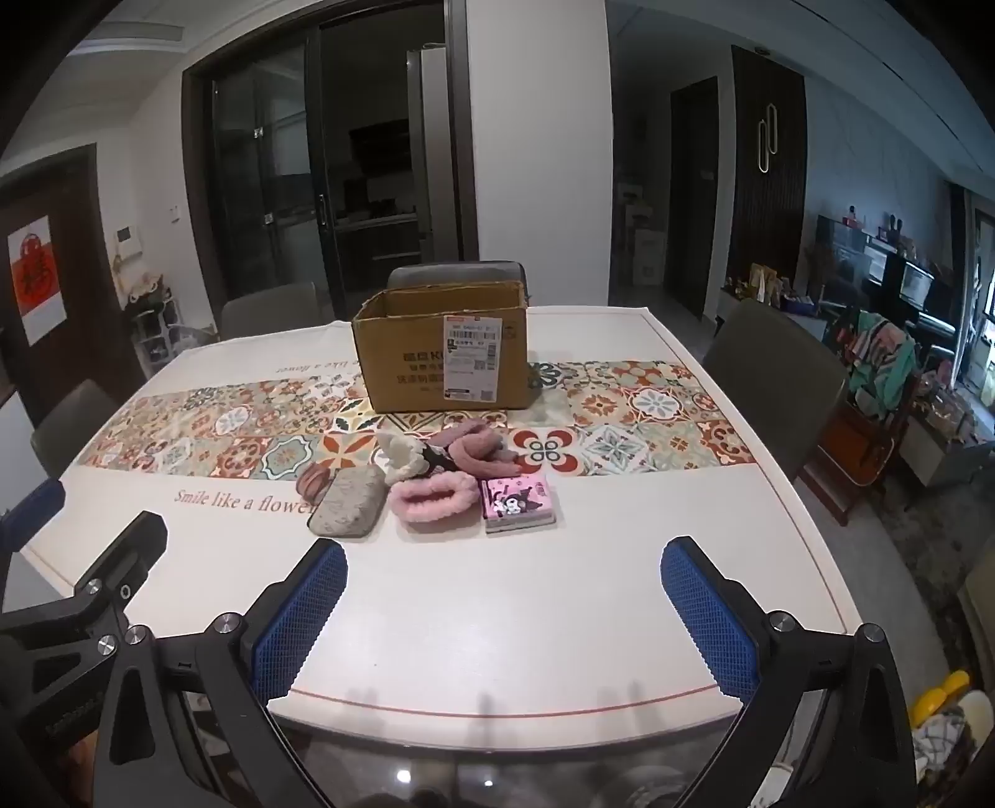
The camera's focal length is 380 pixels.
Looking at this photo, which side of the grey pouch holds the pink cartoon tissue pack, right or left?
right

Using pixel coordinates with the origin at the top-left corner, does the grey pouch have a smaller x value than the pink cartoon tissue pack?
yes

